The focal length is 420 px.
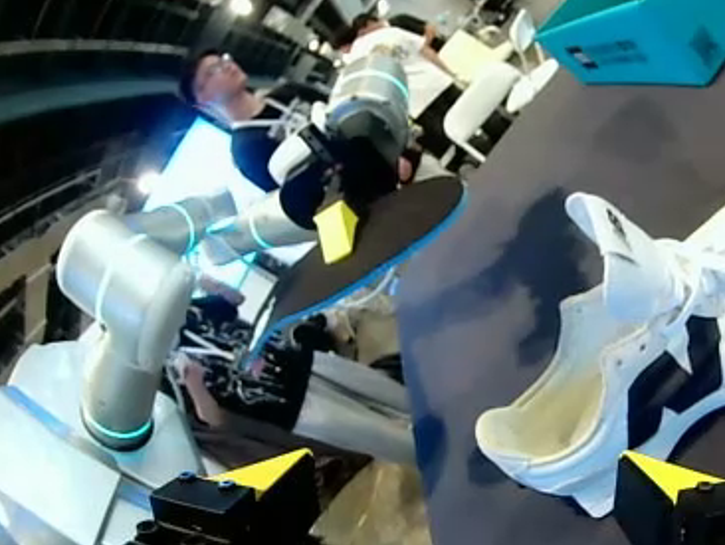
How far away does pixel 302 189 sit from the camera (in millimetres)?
381

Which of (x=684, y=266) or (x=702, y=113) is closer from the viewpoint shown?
(x=684, y=266)

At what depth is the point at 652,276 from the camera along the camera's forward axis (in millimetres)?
178

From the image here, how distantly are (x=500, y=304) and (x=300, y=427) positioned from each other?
4.203 feet

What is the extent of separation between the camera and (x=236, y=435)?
288.7 centimetres

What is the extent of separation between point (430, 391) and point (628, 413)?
431mm

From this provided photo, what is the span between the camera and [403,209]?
0.28 meters

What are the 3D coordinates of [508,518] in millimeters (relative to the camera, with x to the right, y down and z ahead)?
(129, 237, 332)

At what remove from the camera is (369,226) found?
29.0 centimetres

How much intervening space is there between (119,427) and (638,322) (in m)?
0.64

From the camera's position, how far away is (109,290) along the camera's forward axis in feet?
1.44

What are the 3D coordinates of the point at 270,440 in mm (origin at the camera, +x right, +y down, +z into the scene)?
(-723, 1190, 2833)

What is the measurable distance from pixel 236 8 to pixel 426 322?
723.2 centimetres

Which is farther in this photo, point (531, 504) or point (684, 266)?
point (531, 504)

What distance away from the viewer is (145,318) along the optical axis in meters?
0.45

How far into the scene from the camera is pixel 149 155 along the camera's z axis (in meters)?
5.43

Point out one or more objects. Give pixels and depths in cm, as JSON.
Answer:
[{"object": "shoe", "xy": [658, 335], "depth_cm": 18.9}]

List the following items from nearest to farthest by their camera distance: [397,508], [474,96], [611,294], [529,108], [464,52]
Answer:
[611,294]
[529,108]
[474,96]
[397,508]
[464,52]
